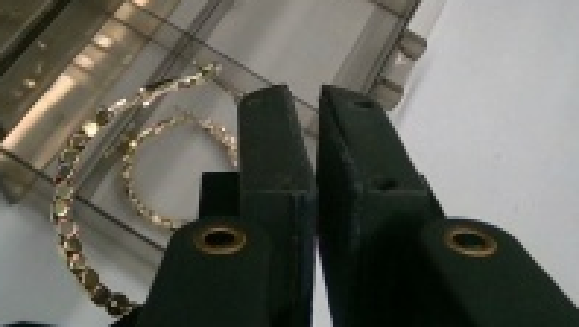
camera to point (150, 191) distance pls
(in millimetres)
Approximately 227 mm
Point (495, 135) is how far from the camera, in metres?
Approximately 0.263 m
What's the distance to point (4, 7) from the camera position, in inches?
Approximately 5.6 in
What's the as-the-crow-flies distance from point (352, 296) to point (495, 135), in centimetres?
Approximately 19.8 cm
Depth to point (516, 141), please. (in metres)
Approximately 0.265 m
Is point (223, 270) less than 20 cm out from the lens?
Yes
